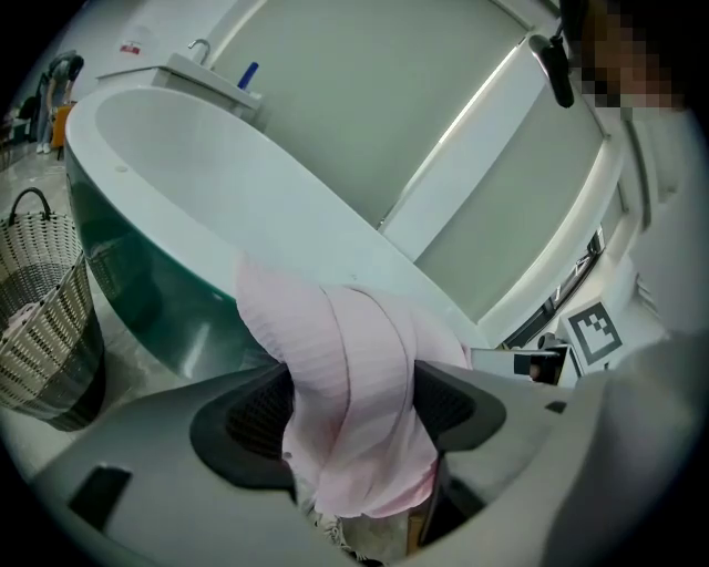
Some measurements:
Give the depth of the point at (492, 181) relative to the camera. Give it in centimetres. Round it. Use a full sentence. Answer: The z-distance from the camera to the point at (492, 181) is 66 cm.
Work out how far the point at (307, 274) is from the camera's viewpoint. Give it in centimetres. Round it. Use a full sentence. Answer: The range from the camera to the point at (307, 274) is 68 cm.
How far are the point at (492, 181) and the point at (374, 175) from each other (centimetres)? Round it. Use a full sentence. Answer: The point at (492, 181) and the point at (374, 175) are 64 cm apart.
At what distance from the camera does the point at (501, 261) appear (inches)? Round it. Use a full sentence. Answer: From the viewpoint of this photo, the point at (501, 261) is 34 in away.
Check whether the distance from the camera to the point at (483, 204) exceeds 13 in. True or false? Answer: True
